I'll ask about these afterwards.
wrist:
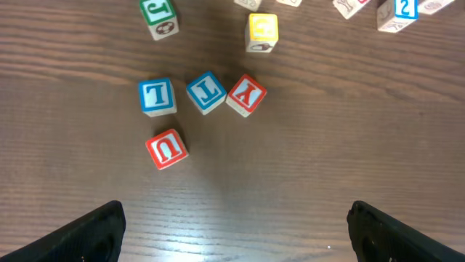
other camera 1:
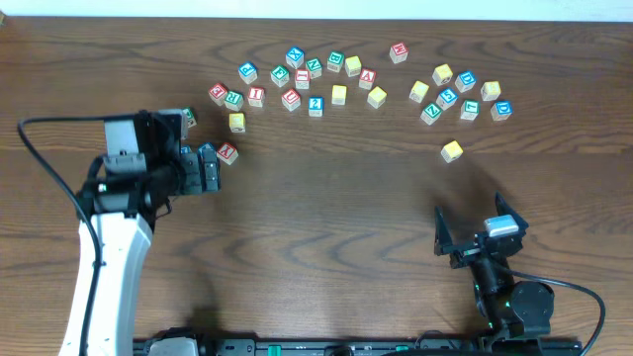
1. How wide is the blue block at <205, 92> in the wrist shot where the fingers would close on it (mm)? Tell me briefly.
33mm, roughly.
